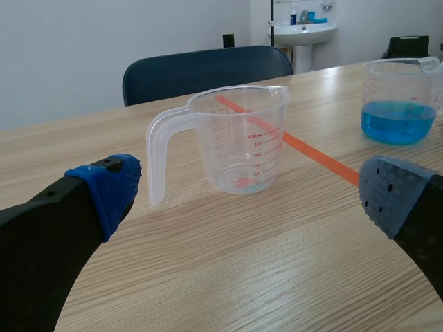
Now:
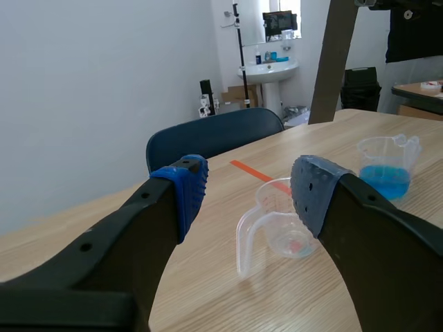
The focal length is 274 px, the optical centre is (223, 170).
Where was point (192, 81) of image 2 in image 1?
[217, 35]
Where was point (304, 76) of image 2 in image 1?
[342, 41]
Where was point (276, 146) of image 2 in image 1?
hidden
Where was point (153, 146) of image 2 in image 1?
[132, 73]
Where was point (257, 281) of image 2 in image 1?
[172, 215]
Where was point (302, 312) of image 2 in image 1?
[211, 260]
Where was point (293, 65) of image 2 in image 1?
[332, 26]
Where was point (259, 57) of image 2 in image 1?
[294, 16]
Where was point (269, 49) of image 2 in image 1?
[307, 8]
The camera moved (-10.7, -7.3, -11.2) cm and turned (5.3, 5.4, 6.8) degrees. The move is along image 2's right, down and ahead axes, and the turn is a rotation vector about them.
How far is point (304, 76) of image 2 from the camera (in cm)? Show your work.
Same point in image 1: (342, 41)
Lens distortion: small
Without the rotation = (342, 41) rotated by (-5.3, -5.4, -6.8) degrees = (295, 64)
Disparity in y = 64 - 76 = -12 px
Pixels from centre = 64 - 170 = -106 px
Depth = (focal length * move down - pixels from centre * move ahead) / disparity = (274 * (-7.3) - (-106) * (-11.2)) / (-12) = (-2000.2 - 1187.2) / (-12) = -3187.4 / (-12) = 265.6 cm
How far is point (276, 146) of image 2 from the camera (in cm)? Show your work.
Same point in image 1: hidden, so can't triangulate
Depth by eye: about 74.8 cm
